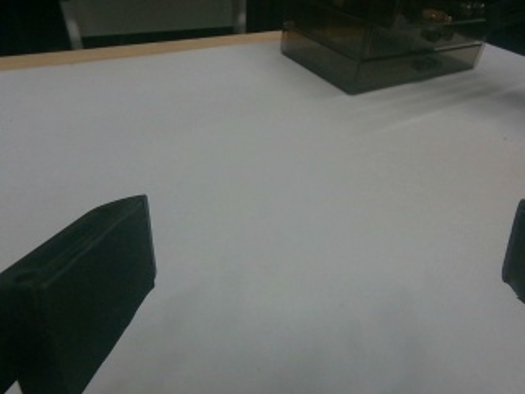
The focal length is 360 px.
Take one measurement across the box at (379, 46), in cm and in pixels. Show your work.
Physical size ≈ 25.8 cm
Endpoints: (281, 46), (481, 46)
Apparent size = 481 − 281 = 200 px
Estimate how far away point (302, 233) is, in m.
0.210
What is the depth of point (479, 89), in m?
0.424
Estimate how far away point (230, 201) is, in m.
0.225
